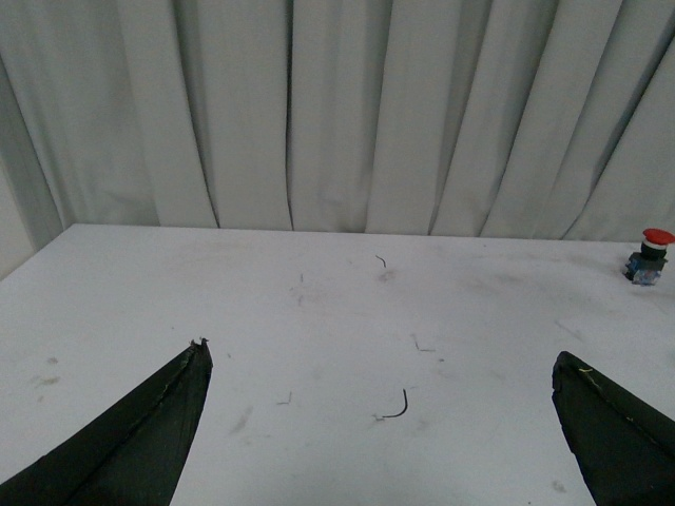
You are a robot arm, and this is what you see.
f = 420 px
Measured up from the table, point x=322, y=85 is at 24 cm.
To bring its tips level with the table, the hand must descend 26 cm.
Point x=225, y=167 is 12 cm above the table.
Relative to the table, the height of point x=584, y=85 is 26 cm.
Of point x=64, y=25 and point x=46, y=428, point x=64, y=25 is higher.
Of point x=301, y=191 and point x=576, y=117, point x=576, y=117 is higher.
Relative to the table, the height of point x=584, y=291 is 0 cm.
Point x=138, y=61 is 26 cm above the table.
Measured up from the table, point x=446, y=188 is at 9 cm.
